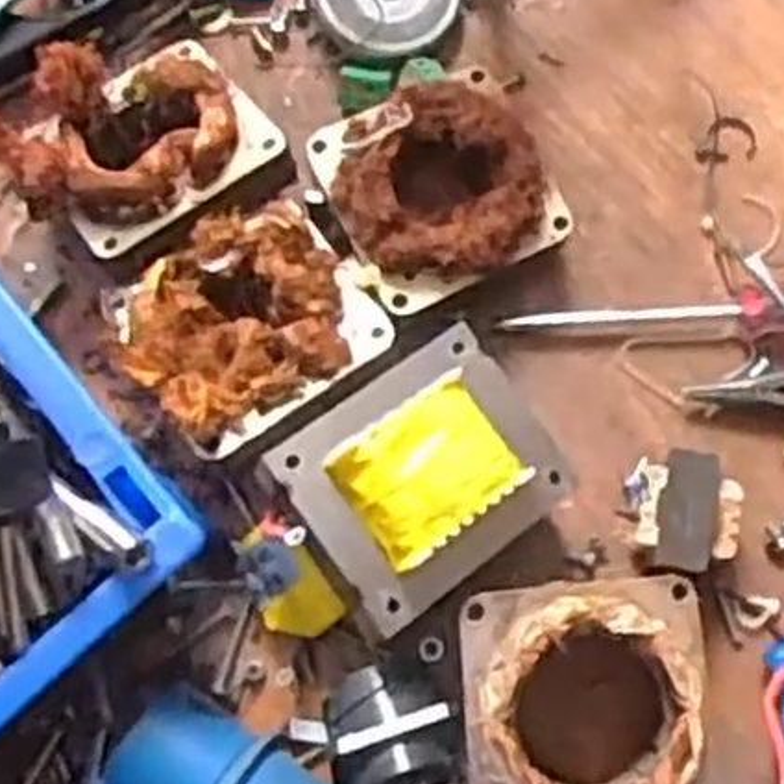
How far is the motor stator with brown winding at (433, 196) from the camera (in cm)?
49.7
